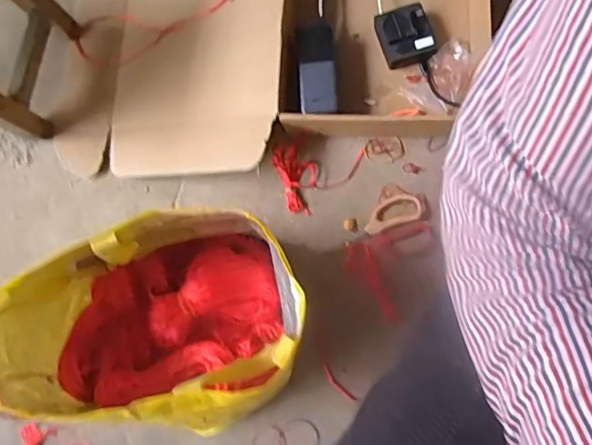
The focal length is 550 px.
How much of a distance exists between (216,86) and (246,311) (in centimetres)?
31.4

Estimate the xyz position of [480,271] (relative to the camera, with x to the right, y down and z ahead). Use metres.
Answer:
(0.084, 0.022, 0.247)

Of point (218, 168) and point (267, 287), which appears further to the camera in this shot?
point (218, 168)

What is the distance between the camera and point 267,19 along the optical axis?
2.480ft

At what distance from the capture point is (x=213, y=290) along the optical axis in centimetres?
63.4

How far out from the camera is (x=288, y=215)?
2.466 feet

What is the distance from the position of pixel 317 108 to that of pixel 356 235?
175mm

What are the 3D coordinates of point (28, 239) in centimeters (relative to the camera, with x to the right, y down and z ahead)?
(-35.0, 1.9, 79.7)

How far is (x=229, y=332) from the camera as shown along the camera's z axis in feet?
2.149

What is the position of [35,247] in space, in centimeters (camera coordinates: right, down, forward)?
(-34.0, 2.8, 79.3)

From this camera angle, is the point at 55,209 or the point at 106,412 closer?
the point at 106,412

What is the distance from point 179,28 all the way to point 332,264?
398 millimetres

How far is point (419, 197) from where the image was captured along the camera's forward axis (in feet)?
2.398

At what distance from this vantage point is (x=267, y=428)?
720 mm

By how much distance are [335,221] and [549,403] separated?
52.8 centimetres

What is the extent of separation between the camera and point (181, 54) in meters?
0.796

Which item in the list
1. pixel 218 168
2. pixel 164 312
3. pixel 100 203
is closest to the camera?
pixel 164 312

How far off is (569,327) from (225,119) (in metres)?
0.592

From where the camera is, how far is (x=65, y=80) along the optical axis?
835mm

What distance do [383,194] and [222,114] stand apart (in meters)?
0.243

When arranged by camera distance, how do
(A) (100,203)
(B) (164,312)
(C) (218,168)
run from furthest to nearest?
(A) (100,203) → (C) (218,168) → (B) (164,312)

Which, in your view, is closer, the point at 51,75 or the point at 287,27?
the point at 287,27

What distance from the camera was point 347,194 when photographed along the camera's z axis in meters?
0.752
